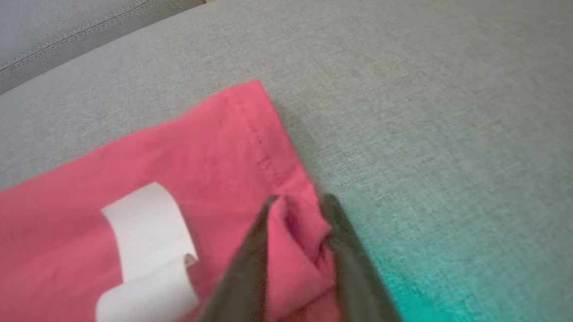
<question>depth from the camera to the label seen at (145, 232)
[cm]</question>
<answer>9.0 cm</answer>
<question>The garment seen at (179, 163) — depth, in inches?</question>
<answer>4.3 in</answer>
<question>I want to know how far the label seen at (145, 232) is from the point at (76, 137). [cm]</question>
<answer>9.7 cm</answer>
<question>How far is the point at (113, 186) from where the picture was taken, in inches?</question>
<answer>4.2 in</answer>
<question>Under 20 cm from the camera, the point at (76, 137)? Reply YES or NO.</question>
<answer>YES</answer>
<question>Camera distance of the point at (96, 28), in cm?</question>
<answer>35.0 cm</answer>
